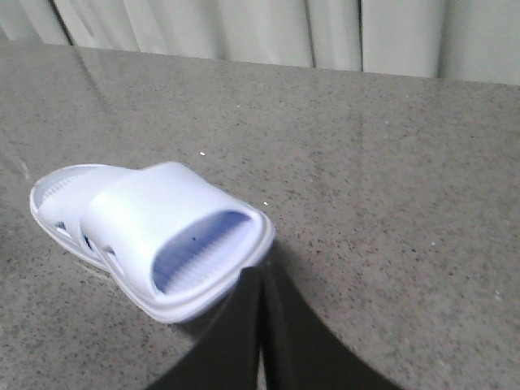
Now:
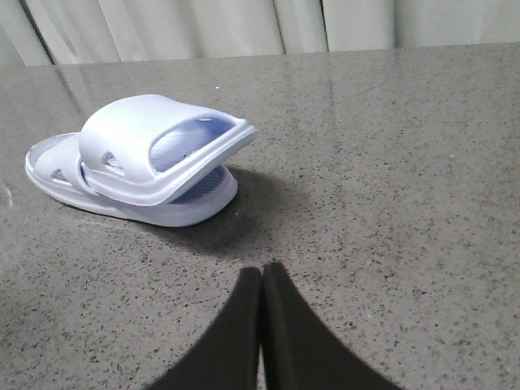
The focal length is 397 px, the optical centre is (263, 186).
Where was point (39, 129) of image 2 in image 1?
[51, 135]
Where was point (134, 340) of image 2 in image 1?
out of view
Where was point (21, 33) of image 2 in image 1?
[39, 10]
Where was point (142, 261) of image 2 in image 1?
[142, 344]
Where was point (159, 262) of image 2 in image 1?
[160, 349]
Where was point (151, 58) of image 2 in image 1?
[171, 52]
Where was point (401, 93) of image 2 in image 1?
[440, 147]
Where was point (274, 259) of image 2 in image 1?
hidden
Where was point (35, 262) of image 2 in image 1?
[34, 324]
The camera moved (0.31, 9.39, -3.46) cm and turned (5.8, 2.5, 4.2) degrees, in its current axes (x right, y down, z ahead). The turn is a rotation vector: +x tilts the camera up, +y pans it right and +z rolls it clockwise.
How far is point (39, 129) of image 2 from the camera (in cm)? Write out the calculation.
In image 1: (51, 135)
Lens distortion: small
With the camera's turn undone = (51, 135) rotated by (-5.8, -2.5, -4.2) degrees = (28, 191)
Parallax in y = 191 − 129 = 62 px
Pixels from centre = 191 − 186 = 5 px
Depth = (focal length × move down − pixels from centre × move ahead) / parallax = (397 × 9.39 − 5 × (-3.46)) / 62 = (3727.83 − (-17.3)) / 62 = 3745.13 / 62 = 60.4 cm
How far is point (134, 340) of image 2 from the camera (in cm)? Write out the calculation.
In image 1: out of view, so can't triangulate
Depth by eye ≈ 25.0 cm
